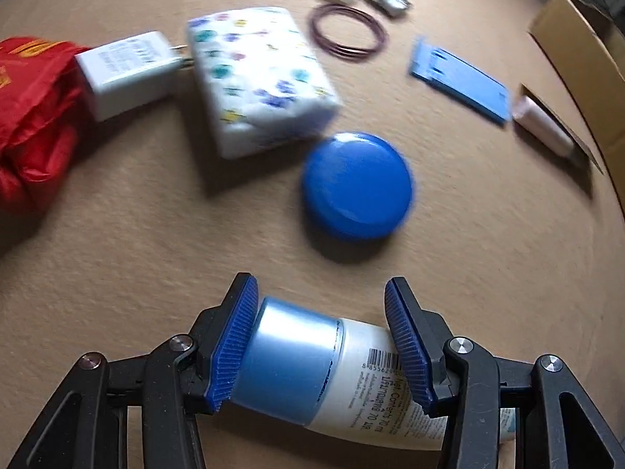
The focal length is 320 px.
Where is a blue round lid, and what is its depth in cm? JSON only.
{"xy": [357, 192], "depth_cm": 13.2}
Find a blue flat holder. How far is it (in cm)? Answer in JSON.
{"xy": [460, 79], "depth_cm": 18.6}
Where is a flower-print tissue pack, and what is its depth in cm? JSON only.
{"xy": [262, 77], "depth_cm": 12.3}
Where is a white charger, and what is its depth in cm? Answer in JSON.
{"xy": [127, 79], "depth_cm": 11.8}
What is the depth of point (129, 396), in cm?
5.8
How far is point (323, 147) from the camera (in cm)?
13.5
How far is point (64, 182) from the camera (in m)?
0.119
